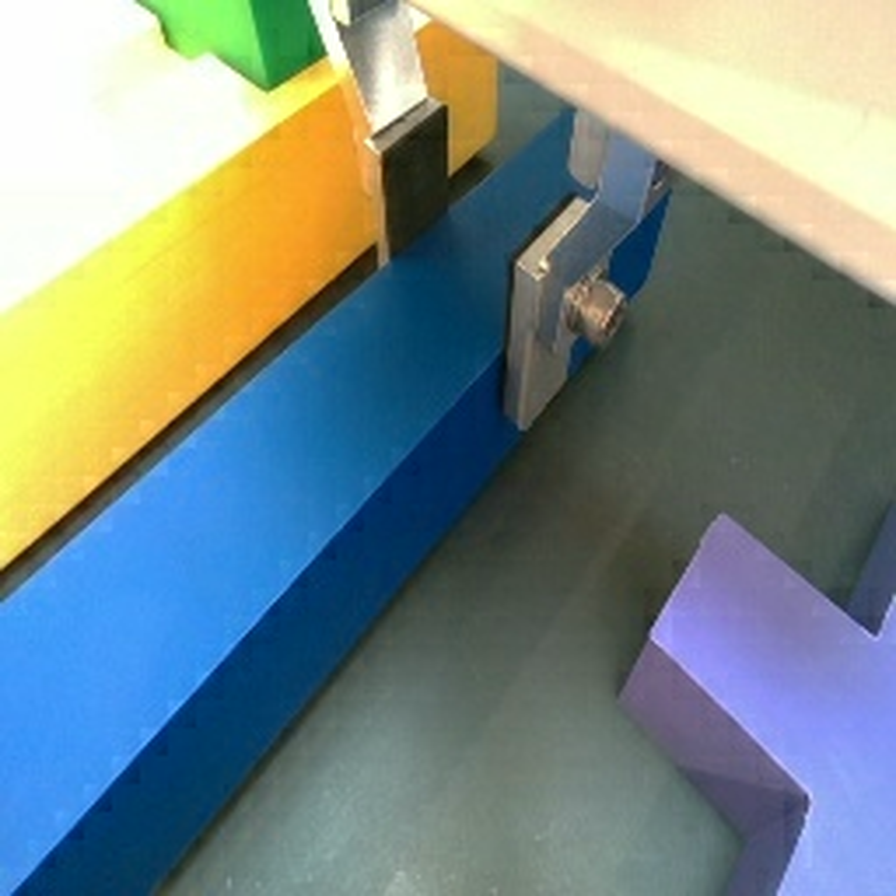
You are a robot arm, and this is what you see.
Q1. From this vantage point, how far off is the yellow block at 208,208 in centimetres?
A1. 15.2 cm

